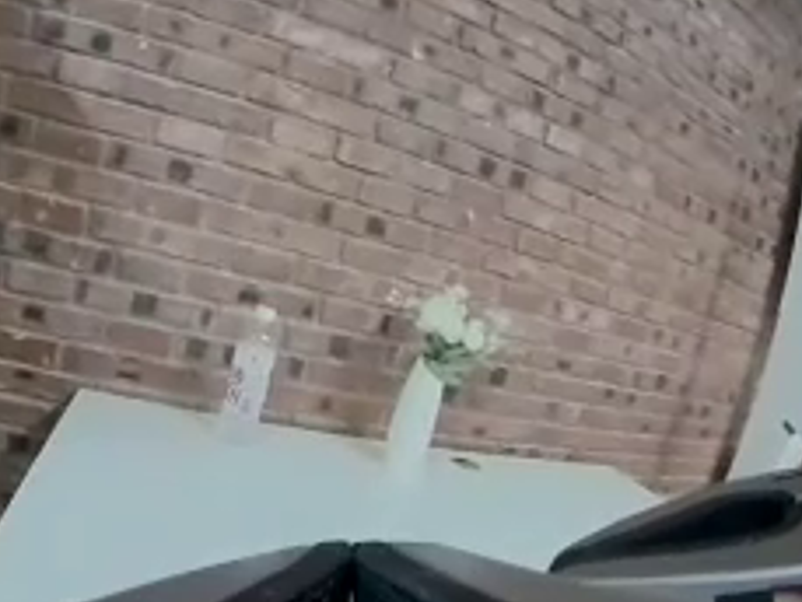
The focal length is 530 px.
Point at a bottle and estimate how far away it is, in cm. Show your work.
Pixel: (260, 330)
Opposite edges: (235, 433), (268, 304)
Size in pixels = √((268 - 235)² + (433 - 304)²) = 133 px
Real size ≈ 21.0 cm
Depth = focal length × real size / size in pixels = 530 × 21.0 / 133 = 83.7 cm
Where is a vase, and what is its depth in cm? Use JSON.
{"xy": [418, 404], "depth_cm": 87.0}
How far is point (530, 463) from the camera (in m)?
1.120
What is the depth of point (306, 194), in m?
0.918
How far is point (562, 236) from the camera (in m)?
1.106
